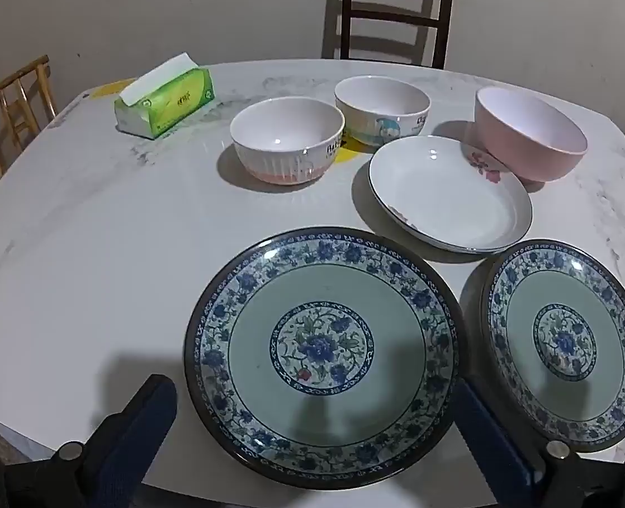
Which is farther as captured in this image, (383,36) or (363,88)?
(383,36)

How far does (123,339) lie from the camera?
248 millimetres

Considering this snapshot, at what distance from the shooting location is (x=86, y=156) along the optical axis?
0.436 m

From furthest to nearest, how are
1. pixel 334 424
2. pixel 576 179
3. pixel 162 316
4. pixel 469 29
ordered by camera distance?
1. pixel 469 29
2. pixel 576 179
3. pixel 162 316
4. pixel 334 424

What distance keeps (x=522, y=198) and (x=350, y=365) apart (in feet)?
0.818

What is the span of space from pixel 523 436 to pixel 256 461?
160 mm

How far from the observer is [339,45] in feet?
3.526

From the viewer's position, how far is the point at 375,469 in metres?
0.171

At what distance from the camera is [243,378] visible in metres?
0.222

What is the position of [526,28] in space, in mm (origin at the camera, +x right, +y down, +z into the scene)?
(800, -875, 909)

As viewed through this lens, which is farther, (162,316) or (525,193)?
(525,193)

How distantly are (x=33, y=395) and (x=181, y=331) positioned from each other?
0.528 ft

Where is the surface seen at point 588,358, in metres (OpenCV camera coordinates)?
(0.239, 0.085, 0.216)

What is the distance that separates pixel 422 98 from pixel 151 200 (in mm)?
342

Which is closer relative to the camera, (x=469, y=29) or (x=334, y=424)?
(x=334, y=424)

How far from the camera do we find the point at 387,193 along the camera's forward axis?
331 millimetres

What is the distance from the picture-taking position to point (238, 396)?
0.696 feet

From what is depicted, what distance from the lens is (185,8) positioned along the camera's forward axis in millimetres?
929

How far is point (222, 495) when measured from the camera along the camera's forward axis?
17.6 centimetres

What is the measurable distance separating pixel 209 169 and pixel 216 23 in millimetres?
968

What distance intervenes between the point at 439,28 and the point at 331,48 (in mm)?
391

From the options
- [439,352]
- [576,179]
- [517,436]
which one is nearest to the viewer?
[517,436]

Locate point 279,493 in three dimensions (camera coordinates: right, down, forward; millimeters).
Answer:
(-21, 150, 178)
